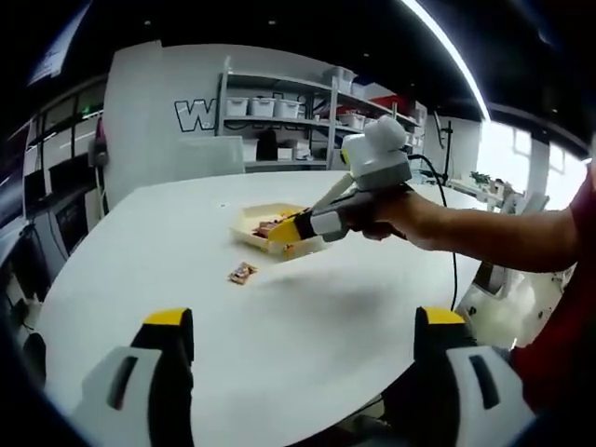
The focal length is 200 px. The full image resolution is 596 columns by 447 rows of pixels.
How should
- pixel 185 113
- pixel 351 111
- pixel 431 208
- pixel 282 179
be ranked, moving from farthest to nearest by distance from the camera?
pixel 351 111 → pixel 185 113 → pixel 282 179 → pixel 431 208

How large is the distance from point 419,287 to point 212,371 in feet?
1.041

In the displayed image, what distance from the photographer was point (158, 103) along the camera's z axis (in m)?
1.601

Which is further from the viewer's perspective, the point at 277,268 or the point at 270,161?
the point at 270,161

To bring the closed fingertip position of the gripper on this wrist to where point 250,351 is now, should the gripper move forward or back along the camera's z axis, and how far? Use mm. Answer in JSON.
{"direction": "forward", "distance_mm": 49}

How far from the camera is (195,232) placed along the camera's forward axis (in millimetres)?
413

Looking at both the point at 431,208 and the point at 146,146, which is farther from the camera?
the point at 146,146

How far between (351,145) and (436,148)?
5.528 metres

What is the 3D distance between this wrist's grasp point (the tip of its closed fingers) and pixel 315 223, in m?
0.100

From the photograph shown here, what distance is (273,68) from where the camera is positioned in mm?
2175

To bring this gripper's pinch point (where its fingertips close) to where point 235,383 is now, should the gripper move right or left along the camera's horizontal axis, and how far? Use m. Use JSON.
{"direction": "left", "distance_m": 0.064}

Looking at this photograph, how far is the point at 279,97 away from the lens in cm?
248.3

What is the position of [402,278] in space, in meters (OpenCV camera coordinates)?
(0.169, 0.092, 0.301)

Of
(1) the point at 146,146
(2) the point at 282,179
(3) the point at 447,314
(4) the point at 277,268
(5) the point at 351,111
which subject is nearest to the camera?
(3) the point at 447,314

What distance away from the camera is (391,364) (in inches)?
6.22

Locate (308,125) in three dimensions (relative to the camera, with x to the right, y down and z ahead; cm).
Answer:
(6.0, -147.8, 264.4)

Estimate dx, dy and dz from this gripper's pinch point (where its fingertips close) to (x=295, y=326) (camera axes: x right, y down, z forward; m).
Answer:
(-0.008, 0.069, 0.088)

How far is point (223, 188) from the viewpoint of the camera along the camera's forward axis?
0.799 meters

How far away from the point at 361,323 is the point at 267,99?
8.093 ft

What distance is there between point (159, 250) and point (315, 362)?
0.359 metres

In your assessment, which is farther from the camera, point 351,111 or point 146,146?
point 351,111

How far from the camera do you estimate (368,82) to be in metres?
3.021

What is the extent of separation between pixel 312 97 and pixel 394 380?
343.0 cm

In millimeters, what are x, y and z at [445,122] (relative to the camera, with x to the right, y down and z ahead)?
(3934, -2879, 3883)

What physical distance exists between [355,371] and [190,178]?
4.050 ft

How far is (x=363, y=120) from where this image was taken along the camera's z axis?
106.71 inches

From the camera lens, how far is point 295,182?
96.9 cm
